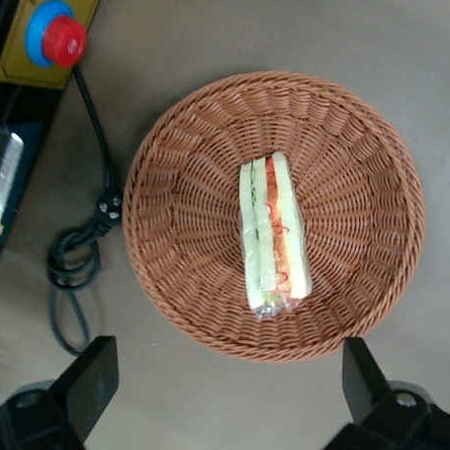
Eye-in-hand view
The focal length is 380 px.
(1) Always grabbing the rightmost remaining item in view, which of the red button located at x=51, y=36 or the sandwich gets picked second? Format: JSON
Solution: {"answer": "the red button"}
(2) Which of the sandwich or the red button located at x=51, y=36 sits with a smaller gap to the image's lower border? Format: JSON
Solution: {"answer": "the sandwich"}
(3) Which side of the sandwich, right or left in the image, would need padding to protect it from a sideways knock against the red button located at x=51, y=36? Format: JSON
Solution: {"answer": "left"}
